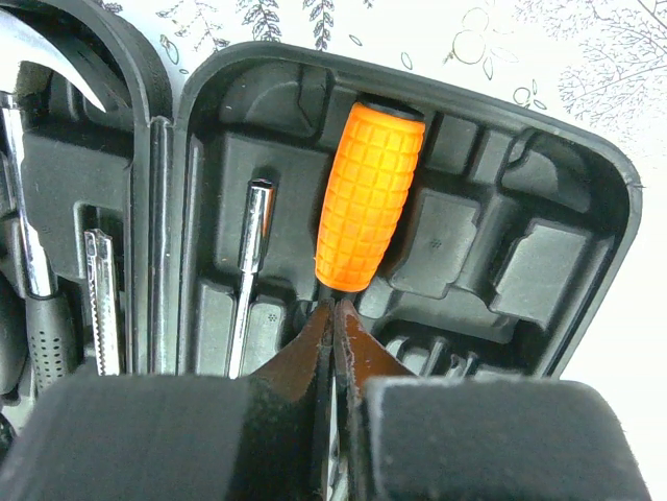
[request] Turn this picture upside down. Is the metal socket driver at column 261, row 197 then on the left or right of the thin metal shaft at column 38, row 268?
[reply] left
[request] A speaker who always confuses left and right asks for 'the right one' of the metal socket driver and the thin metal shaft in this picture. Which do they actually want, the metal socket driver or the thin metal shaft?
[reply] the thin metal shaft
